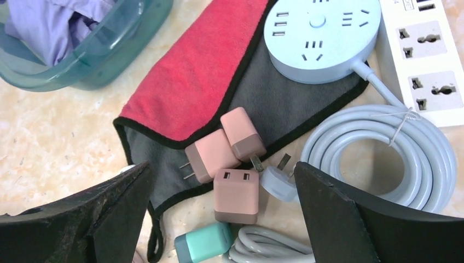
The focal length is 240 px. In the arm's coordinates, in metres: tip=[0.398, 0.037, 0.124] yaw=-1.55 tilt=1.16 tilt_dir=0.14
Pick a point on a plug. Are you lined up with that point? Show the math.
Plug: at (236, 186)
Spot straight below the gripper: (246, 176)
Offset right in the picture ≈ -0.009 m
Offset up in the picture ≈ -0.009 m
Picture right, in the arm's axes = (cos(yaw), sin(yaw)) = (cos(-1.55), sin(-1.55)) = (0.021, -1.000)
Picture up, in the arm's axes = (-sin(yaw), cos(yaw)) = (1.000, 0.021)
Move = offset right × picture right + offset up × picture up = -0.009 × (0.021, -1.000) + (-0.009) × (1.000, 0.021) = (-0.009, 0.009) m
Target = tip + move = (0.398, 0.037) + (-0.009, 0.009) = (0.389, 0.046) m
Length of the move = √((-0.009)² + 0.009²) = 0.013 m
Lined up (within 0.02 m)? 0.013 < 0.02, so yes
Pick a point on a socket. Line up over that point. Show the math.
Socket: at (419, 35)
Spot straight below the gripper: (246, 176)
Offset right in the picture ≈ 0.163 m
Offset up in the picture ≈ 0.124 m
Picture right, in the arm's axes = (cos(yaw), sin(yaw)) = (cos(-1.55), sin(-1.55)) = (0.021, -1.000)
Picture up, in the arm's axes = (-sin(yaw), cos(yaw)) = (1.000, 0.021)
Move = offset right × picture right + offset up × picture up = 0.163 × (0.021, -1.000) + 0.124 × (1.000, 0.021) = (0.127, -0.160) m
Target = tip + move = (0.398, 0.037) + (0.127, -0.160) = (0.525, -0.123) m
Length of the move = √(0.127² + (-0.160)²) = 0.204 m
Lined up before moving (within 0.02 m)? 0.204 ≥ 0.02, so no
